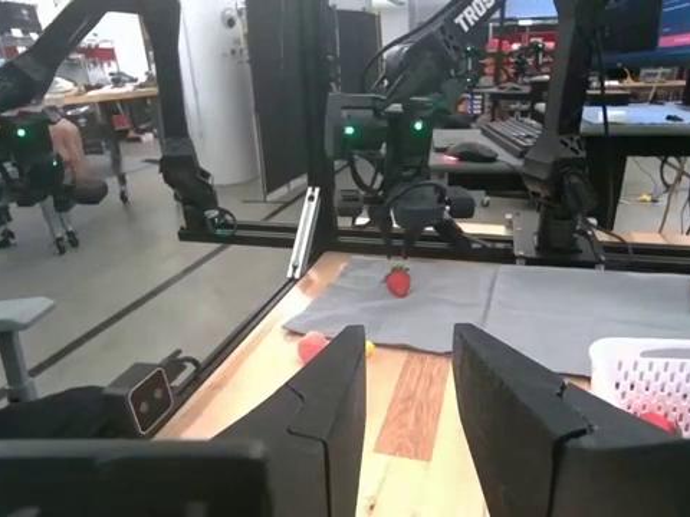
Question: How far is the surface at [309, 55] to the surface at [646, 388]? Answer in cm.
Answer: That's roughly 57.0 centimeters.

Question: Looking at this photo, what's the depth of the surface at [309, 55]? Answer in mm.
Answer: Looks like 659 millimeters.

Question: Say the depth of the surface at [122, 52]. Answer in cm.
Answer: I'd say 367.8 centimeters.

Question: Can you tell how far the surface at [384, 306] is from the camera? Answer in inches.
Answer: I'd estimate 22.8 inches.

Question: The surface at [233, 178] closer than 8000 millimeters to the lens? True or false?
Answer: True

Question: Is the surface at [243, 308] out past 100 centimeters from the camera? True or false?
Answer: True

